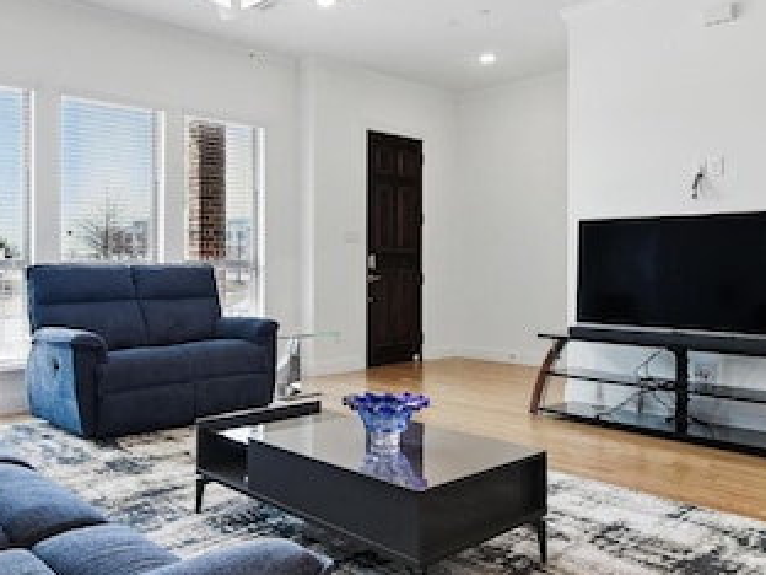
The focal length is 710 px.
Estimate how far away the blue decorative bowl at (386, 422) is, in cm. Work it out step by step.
Opposite edges: (342, 402), (430, 402)
Physical span ≈ 31.4 cm
Span in pixels = 430 - 342 = 88 px
Depth = focal length × physical span / span in pixels = 710 × 31.4 / 88 = 253.3 cm
